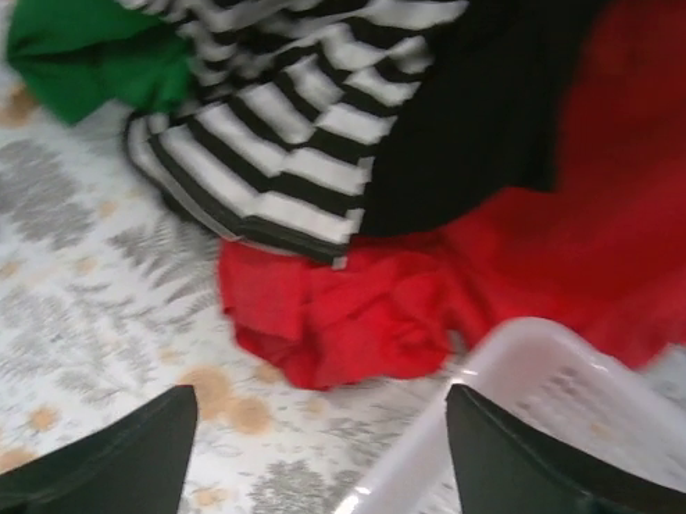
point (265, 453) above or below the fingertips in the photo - below
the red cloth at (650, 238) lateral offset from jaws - right by 19.4 cm
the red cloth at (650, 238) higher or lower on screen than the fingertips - higher
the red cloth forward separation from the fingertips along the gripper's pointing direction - 16.7 cm
